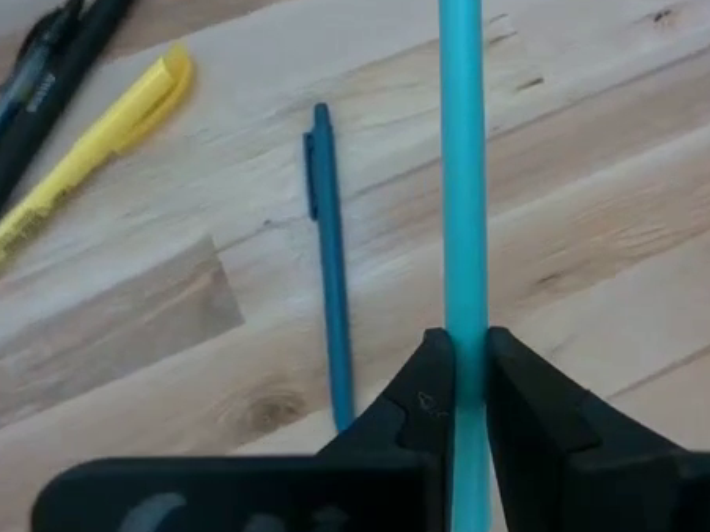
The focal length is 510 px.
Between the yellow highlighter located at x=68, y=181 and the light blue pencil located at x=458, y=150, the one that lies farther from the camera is the yellow highlighter.
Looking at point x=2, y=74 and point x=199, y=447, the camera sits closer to point x=199, y=447.
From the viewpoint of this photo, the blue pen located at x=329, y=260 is 8.4 inches away.
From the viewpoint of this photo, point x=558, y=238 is 8.3 inches away.
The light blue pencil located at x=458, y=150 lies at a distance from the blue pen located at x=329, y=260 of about 4.7 inches.
